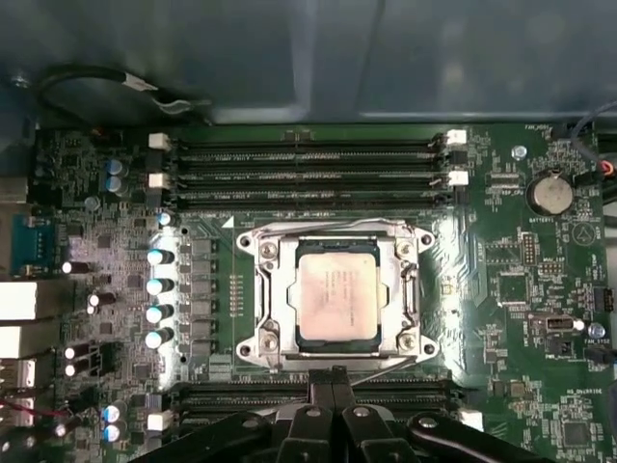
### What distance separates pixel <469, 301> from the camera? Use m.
The distance from the camera to pixel <469, 301> is 0.20 m.

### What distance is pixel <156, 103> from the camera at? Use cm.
The distance between the lens and pixel <156, 103> is 18 cm.

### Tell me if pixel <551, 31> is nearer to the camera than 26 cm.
yes

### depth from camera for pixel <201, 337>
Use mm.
The camera is separated from pixel <201, 337> by 194 mm.

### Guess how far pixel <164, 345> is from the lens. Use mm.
From where the picture was taken, pixel <164, 345> is about 196 mm away.

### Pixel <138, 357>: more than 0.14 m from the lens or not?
yes

